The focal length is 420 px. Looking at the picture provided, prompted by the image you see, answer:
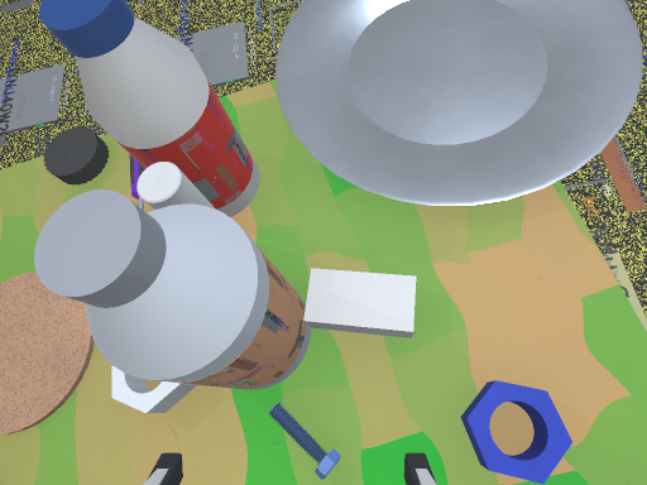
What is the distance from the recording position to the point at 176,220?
136 millimetres

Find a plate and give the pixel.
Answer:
[458,91]

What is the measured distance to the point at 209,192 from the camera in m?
0.241

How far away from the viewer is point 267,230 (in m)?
0.265

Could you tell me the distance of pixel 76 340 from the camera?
0.834 ft

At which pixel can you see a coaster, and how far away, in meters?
(38, 351), 0.255 meters

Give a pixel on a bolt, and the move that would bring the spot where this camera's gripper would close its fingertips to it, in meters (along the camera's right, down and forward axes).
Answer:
(306, 441), offset (0.004, 0.008, 0.038)

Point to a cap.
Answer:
[76, 155]

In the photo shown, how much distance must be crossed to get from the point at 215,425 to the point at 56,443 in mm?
95

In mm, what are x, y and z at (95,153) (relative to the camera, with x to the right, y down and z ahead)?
(-160, -63, 294)

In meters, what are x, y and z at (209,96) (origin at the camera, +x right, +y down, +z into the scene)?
(-0.056, -0.071, 0.203)

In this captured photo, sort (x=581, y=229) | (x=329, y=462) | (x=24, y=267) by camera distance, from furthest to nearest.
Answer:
(x=24, y=267), (x=581, y=229), (x=329, y=462)

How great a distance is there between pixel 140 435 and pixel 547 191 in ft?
0.888

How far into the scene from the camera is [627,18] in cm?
26.1

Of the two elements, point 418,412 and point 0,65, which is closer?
point 418,412

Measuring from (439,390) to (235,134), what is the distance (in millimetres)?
178

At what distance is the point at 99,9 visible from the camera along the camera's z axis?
0.494 feet

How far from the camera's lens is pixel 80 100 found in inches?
13.21

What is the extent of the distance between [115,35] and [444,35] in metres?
0.223

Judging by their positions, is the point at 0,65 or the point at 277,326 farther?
the point at 0,65

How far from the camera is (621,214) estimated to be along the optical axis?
0.237 m

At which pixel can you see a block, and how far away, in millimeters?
(360,302), 218 millimeters

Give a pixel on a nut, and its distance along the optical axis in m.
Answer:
[544,431], 0.190 m
